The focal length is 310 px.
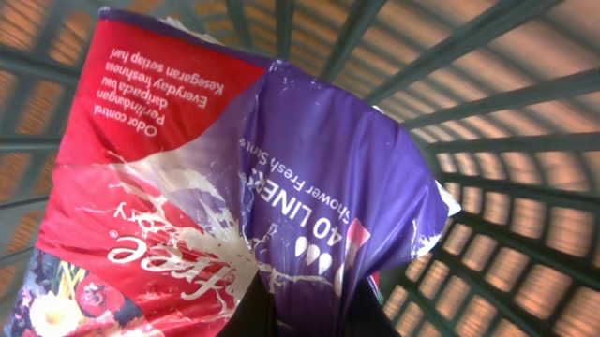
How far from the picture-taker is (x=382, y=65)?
6.01 inches

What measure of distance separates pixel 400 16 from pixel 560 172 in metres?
0.11

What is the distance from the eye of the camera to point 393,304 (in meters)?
0.24

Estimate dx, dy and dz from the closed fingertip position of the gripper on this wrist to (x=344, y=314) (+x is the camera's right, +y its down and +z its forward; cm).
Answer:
(1.0, -0.4, -3.3)

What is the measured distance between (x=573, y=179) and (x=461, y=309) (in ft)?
0.32

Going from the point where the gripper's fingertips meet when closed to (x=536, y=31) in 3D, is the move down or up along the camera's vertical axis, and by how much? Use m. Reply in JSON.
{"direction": "up", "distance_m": 0.072}

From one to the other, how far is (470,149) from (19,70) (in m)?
0.23

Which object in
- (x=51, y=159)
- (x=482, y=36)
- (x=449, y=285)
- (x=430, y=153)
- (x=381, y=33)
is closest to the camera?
(x=482, y=36)

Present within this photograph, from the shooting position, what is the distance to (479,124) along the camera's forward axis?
15.7 centimetres

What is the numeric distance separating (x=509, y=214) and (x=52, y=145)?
0.25 meters

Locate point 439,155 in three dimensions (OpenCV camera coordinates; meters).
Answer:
(0.106, -0.010, 0.232)

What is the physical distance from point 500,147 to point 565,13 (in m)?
0.10

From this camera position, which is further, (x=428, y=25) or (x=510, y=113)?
(x=510, y=113)

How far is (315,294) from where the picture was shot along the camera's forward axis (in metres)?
0.07

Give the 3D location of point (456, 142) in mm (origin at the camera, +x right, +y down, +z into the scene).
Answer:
(102, -17, 200)

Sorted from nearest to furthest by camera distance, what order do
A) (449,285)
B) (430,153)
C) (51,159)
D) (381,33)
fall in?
(381,33), (51,159), (449,285), (430,153)

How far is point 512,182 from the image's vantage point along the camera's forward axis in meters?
0.17

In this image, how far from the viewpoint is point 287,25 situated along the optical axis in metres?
0.17

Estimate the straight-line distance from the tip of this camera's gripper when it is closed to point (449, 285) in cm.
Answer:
15.2

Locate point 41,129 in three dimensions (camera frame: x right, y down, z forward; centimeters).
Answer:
(-12.2, -1.9, 14.2)

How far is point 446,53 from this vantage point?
0.11 m

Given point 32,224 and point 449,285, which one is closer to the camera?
point 32,224

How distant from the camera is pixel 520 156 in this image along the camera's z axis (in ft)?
0.51

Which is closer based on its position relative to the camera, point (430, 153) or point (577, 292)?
point (577, 292)

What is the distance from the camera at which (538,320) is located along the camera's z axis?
0.14 meters

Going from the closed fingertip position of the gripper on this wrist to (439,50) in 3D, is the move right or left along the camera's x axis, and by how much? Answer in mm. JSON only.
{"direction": "right", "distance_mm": 53}

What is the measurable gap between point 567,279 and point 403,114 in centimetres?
12.3
